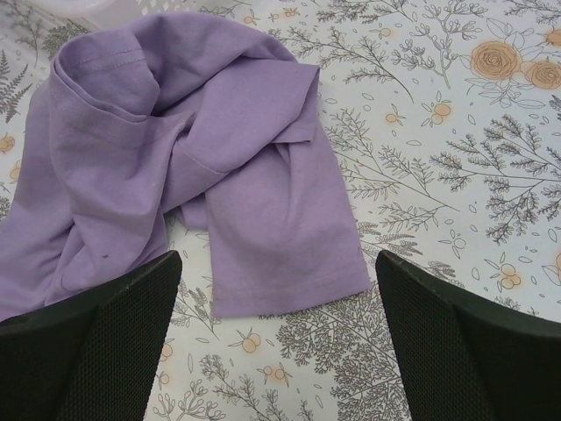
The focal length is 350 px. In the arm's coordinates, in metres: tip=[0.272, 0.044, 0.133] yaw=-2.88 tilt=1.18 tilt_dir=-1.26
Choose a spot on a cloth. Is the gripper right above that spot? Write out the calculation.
Cloth: at (181, 113)
Spot straight below the gripper: (299, 284)
Error right in the picture: about -0.079 m
Error up in the picture: about 0.118 m
Picture right, in the arm's axes = (cos(yaw), sin(yaw)) = (cos(-2.88), sin(-2.88)) = (-0.966, -0.259)
Picture up, in the arm's axes = (-sin(yaw), cos(yaw)) = (0.259, -0.966)
Move = error right * picture right + error up * picture up = -0.079 * (-0.966, -0.259) + 0.118 * (0.259, -0.966) = (0.107, -0.094) m
New position = tip + move = (0.272, 0.044) + (0.107, -0.094) = (0.379, -0.050) m
Length of the move = sqrt(0.107^2 + (-0.094)^2) = 0.142 m
Lined up (within 0.02 m)? 0.142 >= 0.02, so no
